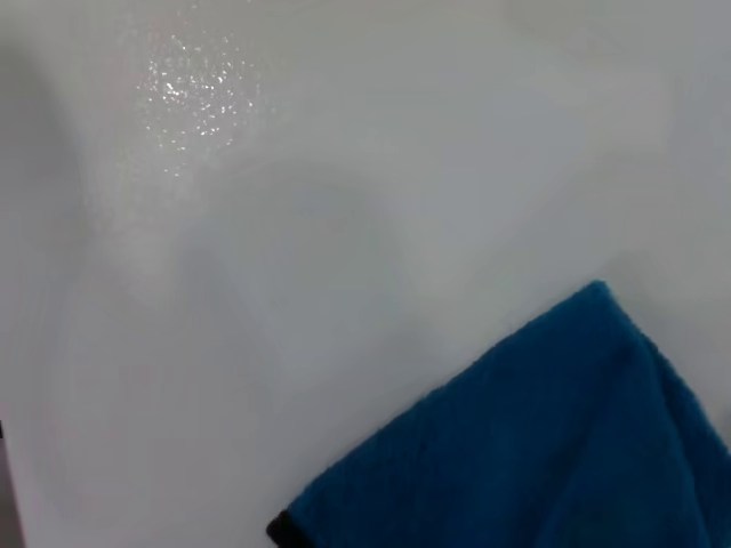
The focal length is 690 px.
Estimate how far from the lens the spot at <134, 340> is. Report lengths in inches. Round it.
10

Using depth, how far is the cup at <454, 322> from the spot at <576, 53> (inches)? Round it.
No cup in this image

Give me the range from the camera to the table at <343, 285>. Report lengths in inches. Round it.
10

